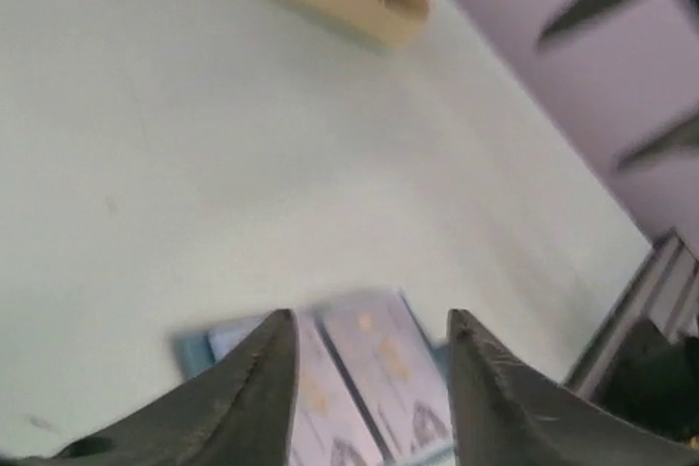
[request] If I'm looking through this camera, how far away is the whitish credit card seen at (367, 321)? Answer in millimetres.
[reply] ~361 mm
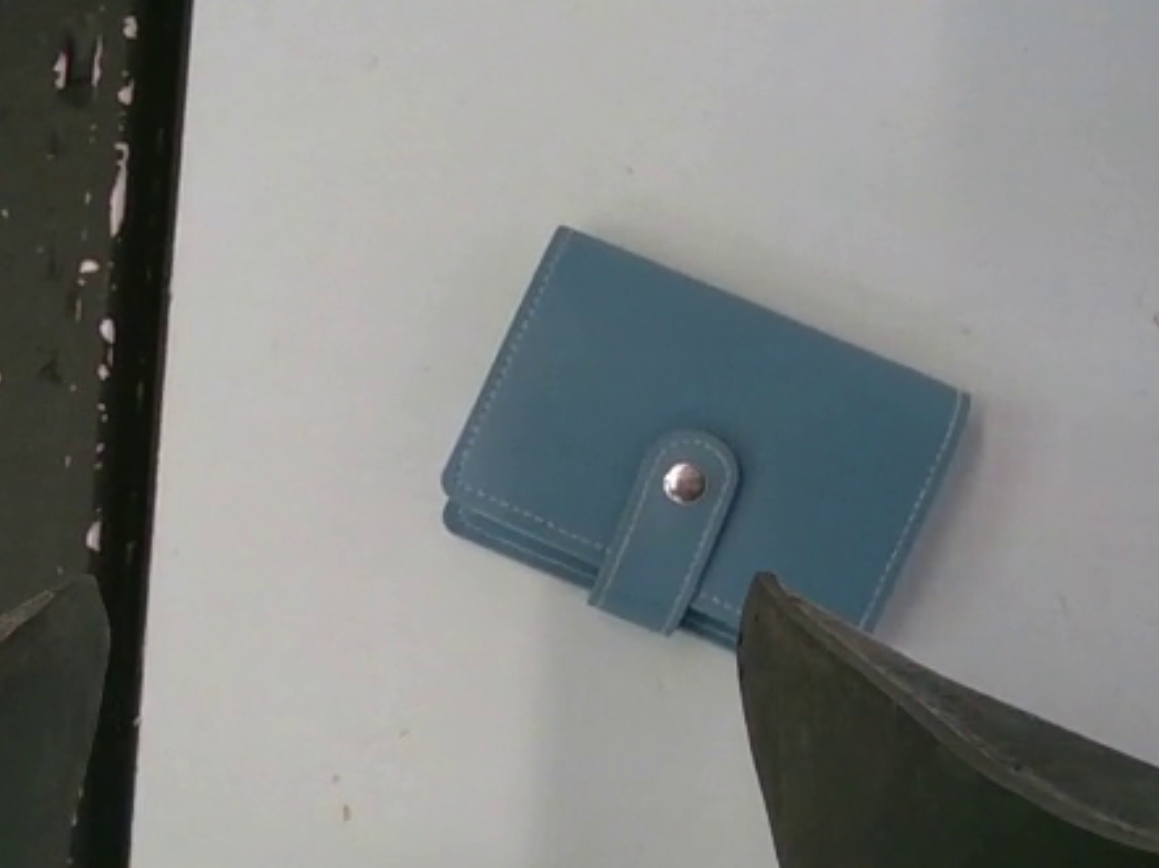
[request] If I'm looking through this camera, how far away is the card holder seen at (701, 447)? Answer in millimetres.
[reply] ~255 mm
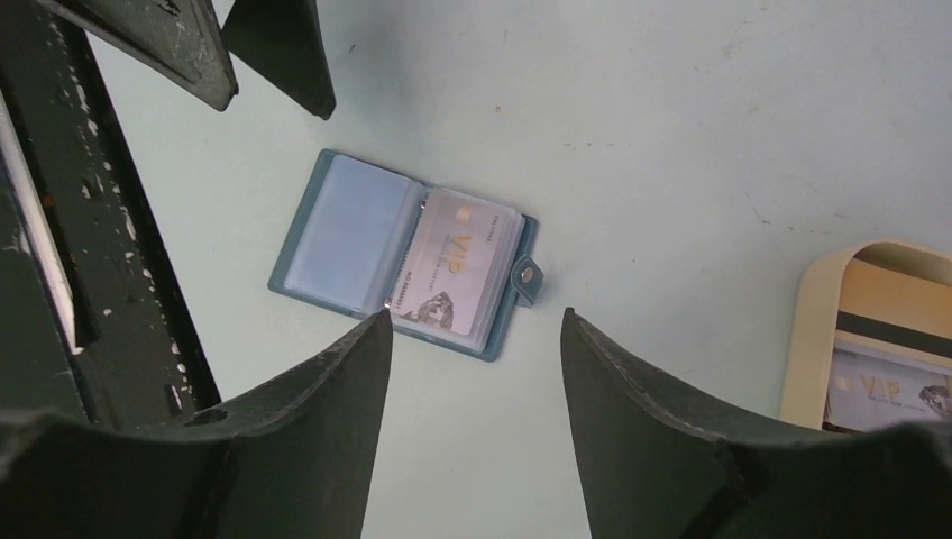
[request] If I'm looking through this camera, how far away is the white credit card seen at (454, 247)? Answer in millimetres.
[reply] ~316 mm
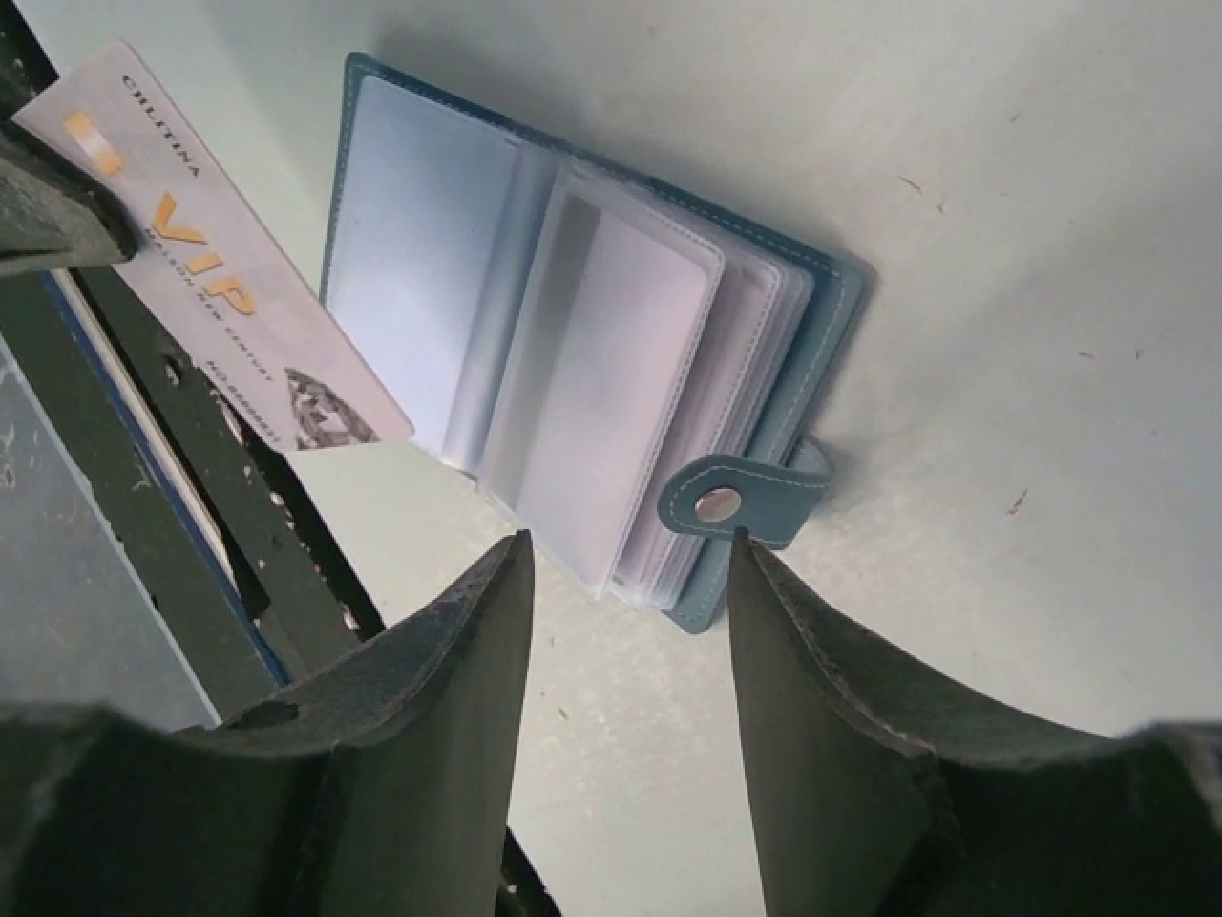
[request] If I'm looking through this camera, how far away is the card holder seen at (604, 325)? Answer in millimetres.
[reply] ~194 mm
